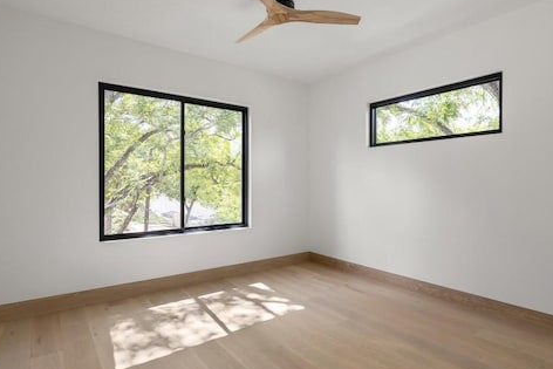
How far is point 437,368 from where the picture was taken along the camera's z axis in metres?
2.03

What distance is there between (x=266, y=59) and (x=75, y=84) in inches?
82.3

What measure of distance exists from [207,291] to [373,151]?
102 inches

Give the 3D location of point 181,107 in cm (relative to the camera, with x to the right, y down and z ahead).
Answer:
(-114, -93, 385)

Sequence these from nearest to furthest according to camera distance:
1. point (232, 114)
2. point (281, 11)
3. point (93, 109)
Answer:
point (281, 11) < point (93, 109) < point (232, 114)

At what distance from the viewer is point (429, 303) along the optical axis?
3.14 metres

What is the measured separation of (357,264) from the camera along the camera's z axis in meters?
4.17

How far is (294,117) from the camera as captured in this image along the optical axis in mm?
4808

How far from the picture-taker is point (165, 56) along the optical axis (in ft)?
11.9

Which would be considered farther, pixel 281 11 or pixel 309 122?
pixel 309 122

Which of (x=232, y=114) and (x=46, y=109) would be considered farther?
(x=232, y=114)

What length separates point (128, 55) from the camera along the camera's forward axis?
3.40 meters

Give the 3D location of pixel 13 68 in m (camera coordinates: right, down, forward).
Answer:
(-2.29, -1.01, 2.84)

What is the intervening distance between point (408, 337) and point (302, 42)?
3.01 m

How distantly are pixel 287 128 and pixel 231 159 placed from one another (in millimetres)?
1011

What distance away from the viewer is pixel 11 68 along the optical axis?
2829 millimetres

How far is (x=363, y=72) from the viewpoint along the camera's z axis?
4.13 m

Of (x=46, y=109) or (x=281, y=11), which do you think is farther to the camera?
(x=46, y=109)

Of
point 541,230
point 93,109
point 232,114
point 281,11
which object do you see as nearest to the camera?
point 281,11

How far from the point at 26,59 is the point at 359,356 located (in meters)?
3.69

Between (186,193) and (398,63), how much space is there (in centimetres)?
295

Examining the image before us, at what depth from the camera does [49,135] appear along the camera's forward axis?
2.99 meters

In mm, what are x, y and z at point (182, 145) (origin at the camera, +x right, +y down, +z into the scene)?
(-1126, -463, 3857)
